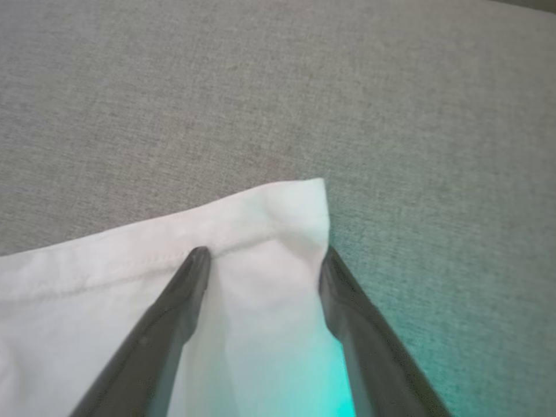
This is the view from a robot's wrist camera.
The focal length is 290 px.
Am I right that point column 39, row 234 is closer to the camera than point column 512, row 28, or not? yep
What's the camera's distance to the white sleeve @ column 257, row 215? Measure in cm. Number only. 10.2
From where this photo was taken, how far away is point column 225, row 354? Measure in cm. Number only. 9.2
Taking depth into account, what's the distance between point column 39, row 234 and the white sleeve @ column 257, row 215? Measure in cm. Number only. 8.5
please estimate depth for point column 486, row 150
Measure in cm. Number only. 10.8
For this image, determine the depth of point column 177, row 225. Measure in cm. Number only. 10.2
